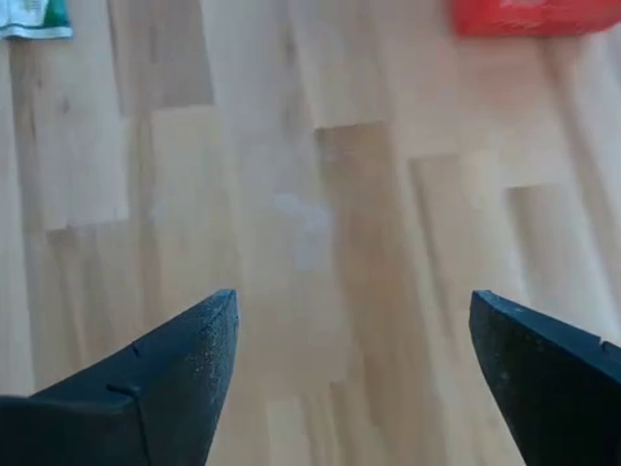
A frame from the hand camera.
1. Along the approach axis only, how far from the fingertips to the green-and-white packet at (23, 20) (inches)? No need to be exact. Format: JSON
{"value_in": 5}
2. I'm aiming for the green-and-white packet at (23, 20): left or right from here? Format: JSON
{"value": "left"}
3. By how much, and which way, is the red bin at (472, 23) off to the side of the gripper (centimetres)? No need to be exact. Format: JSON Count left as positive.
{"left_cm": -7}
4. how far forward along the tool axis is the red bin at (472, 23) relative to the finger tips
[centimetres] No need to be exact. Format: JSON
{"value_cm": 14}
